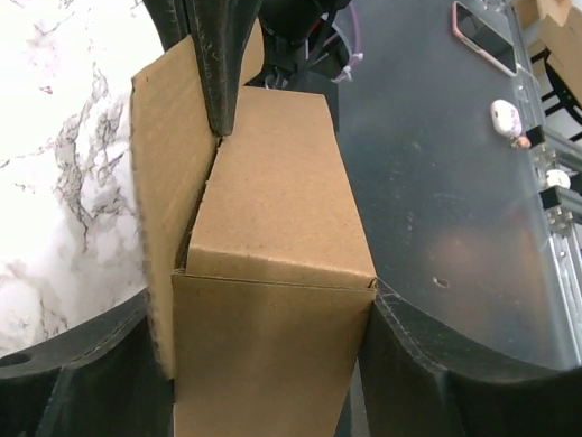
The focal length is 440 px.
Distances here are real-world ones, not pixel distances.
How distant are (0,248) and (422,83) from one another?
52.7 centimetres

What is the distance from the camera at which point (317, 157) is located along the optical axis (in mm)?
162

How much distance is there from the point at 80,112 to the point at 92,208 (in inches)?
3.10

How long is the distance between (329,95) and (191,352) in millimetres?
411

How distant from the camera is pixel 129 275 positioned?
309 millimetres

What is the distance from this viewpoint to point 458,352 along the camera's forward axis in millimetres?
77

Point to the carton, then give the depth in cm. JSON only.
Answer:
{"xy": [269, 240], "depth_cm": 11.3}

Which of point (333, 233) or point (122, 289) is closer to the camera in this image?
point (333, 233)

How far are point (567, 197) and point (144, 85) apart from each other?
72.1cm

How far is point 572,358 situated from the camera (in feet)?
1.86

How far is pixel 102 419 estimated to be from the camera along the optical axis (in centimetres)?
7.6

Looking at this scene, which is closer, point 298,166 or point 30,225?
point 298,166

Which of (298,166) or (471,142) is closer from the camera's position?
(298,166)

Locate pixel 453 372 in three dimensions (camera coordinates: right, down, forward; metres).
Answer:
(0.023, 0.022, 0.061)

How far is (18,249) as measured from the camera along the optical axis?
0.28 metres

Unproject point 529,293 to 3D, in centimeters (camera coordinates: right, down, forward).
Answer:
(30.8, 9.6, 56.3)

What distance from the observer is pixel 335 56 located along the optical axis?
0.51m

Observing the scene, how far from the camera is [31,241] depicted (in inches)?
11.17
